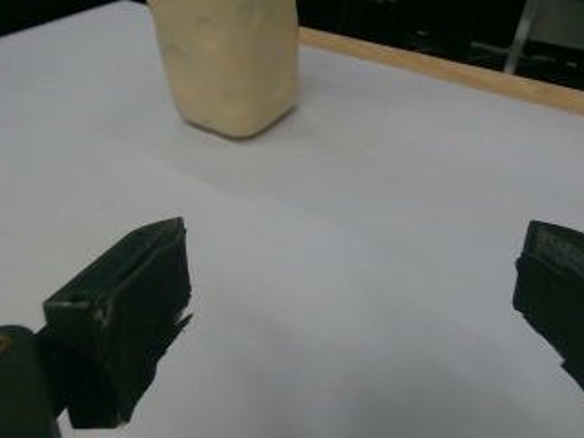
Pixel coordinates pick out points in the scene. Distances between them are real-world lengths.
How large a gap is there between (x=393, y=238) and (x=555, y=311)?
0.149m

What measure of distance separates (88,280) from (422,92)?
13.70 inches

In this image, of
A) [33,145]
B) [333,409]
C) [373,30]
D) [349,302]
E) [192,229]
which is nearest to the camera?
[333,409]

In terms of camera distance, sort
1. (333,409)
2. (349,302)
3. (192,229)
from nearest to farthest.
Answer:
(333,409)
(349,302)
(192,229)

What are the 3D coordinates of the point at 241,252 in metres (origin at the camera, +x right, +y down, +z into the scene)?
(-0.028, 0.019, 0.226)

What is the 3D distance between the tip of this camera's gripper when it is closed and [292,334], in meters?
0.090

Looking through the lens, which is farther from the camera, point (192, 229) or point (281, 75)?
point (281, 75)

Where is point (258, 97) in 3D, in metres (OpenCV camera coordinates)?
(-0.024, -0.087, 0.284)

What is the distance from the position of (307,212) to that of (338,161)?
0.187 ft

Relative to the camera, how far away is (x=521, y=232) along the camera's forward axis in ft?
0.737

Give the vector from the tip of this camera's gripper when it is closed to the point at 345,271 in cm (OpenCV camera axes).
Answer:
(1.5, 2.2, 10.1)

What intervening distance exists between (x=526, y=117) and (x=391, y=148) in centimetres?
12.4

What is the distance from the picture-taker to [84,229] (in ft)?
0.806

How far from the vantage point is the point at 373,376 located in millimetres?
170

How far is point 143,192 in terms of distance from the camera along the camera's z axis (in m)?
0.268

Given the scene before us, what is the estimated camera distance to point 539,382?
0.163m

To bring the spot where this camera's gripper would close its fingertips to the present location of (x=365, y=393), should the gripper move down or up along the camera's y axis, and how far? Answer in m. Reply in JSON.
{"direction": "down", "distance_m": 0.067}

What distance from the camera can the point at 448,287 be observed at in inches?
7.91

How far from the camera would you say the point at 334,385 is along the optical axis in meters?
0.169

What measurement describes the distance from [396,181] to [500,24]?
5.072 ft

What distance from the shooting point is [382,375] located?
0.170m

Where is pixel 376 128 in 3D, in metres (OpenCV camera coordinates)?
(0.068, -0.072, 0.312)

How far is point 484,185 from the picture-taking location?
0.256 metres

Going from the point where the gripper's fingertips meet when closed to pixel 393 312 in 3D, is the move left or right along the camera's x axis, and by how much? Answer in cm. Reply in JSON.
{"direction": "right", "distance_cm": 3.5}

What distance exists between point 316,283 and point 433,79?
0.870 feet

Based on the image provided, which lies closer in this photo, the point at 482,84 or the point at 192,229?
the point at 192,229
